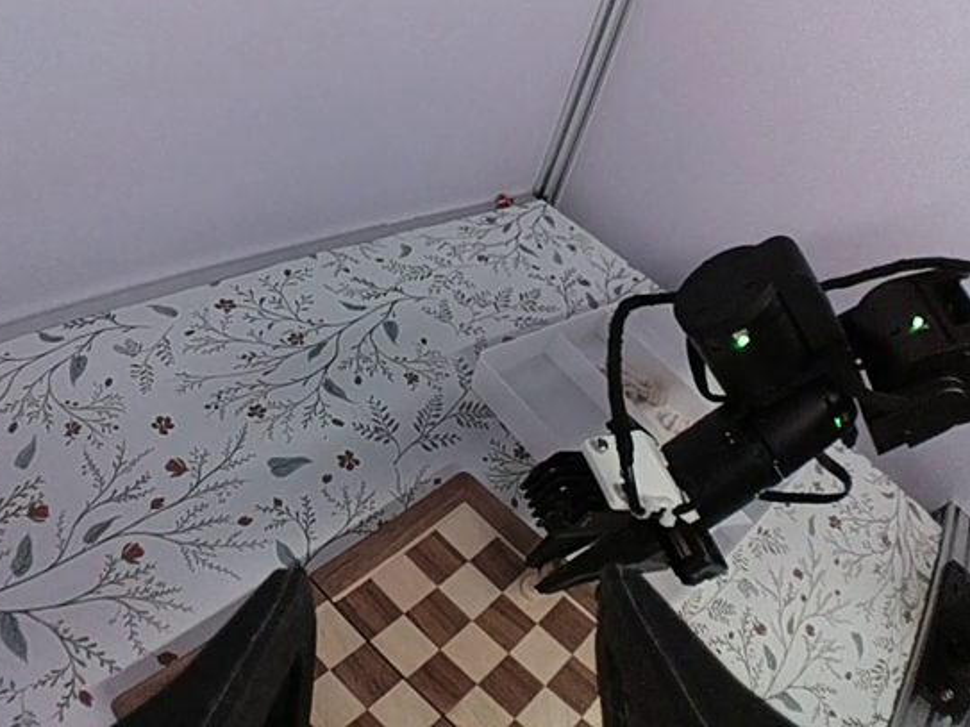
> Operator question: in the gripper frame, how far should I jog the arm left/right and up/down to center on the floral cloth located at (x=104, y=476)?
Left: 24.4 cm; down: 18.6 cm.
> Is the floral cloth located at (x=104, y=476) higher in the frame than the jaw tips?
Yes.
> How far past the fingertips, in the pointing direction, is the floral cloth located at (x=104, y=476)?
20.9 cm.
